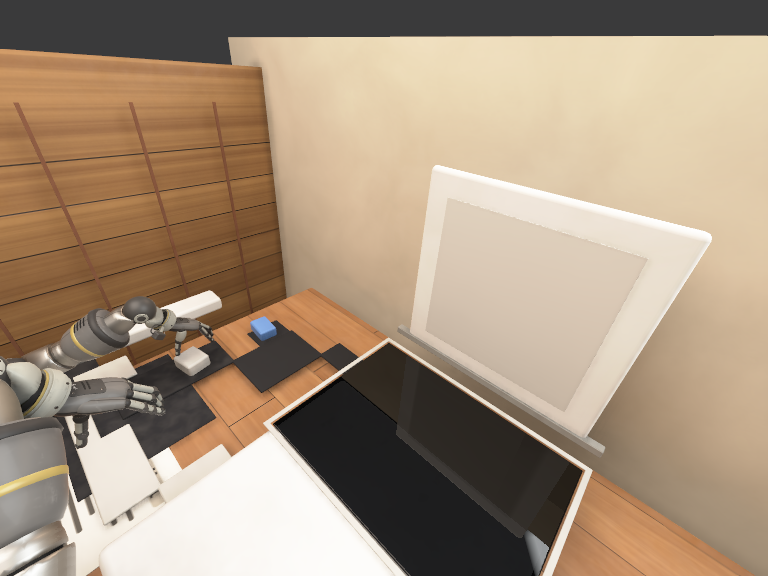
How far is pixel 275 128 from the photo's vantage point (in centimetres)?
148.4

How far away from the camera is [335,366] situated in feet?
3.576

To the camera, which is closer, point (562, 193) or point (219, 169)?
point (562, 193)

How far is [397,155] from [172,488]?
3.515 feet

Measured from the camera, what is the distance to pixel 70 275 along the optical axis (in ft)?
3.961

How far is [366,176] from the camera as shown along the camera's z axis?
1.218 meters

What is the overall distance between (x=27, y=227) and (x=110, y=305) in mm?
347

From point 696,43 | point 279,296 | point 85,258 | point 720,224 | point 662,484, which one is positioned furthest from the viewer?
point 279,296

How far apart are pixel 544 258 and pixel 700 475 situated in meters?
0.700

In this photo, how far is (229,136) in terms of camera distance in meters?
1.413

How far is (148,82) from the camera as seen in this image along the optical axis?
1151 millimetres

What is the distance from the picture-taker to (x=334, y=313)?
1.349 metres

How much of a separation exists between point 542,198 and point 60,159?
1.415 metres

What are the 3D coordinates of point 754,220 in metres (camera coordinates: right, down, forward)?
(0.669, -0.122, 0.609)

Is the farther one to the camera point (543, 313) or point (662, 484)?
point (662, 484)

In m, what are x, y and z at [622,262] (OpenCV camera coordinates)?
(0.418, -0.045, 0.590)

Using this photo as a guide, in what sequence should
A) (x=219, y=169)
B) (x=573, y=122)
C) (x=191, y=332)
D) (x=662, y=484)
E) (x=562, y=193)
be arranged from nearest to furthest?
(x=573, y=122), (x=562, y=193), (x=662, y=484), (x=219, y=169), (x=191, y=332)

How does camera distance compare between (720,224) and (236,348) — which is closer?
(720,224)

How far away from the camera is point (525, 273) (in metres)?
0.719

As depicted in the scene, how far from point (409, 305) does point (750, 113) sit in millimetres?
975

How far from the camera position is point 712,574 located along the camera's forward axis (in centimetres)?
69.1

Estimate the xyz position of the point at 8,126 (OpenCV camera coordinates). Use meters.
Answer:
(-1.074, -0.462, 0.964)

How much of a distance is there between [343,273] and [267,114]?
775 mm
